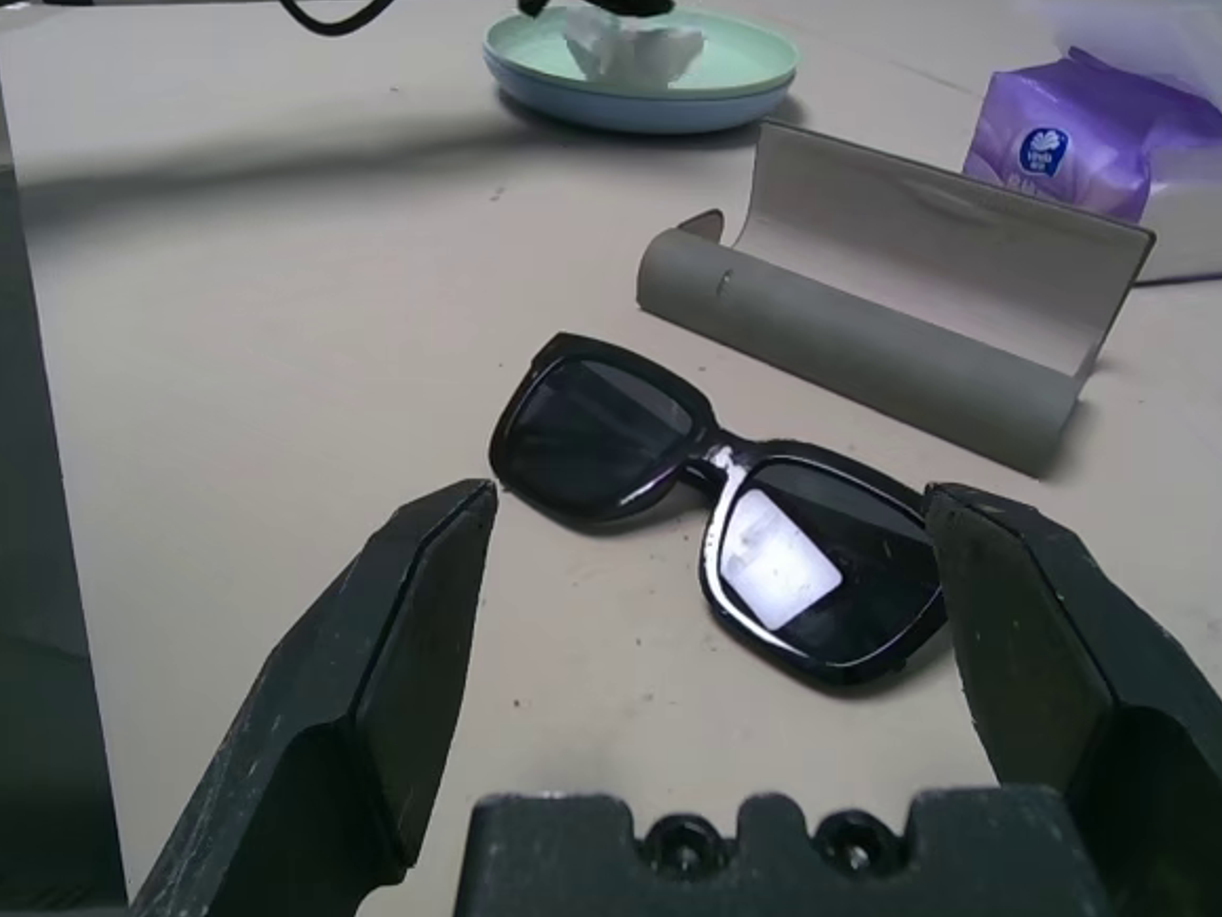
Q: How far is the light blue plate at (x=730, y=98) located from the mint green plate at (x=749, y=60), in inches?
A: About 4.5 inches
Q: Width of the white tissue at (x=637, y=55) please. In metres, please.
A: About 0.034 metres
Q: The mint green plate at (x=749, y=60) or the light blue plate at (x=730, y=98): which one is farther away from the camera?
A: The mint green plate
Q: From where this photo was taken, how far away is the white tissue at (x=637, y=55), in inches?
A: About 17.5 inches
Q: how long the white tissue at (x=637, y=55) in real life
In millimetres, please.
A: About 71 millimetres
